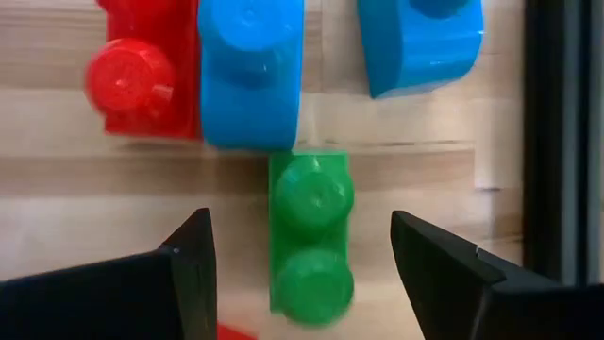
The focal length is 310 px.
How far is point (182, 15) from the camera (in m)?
0.100
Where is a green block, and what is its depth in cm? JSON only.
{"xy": [310, 231], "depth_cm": 10.2}
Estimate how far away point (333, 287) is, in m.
0.101
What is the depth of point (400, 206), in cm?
14.4
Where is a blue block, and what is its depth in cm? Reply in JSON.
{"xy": [251, 76], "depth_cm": 9.2}
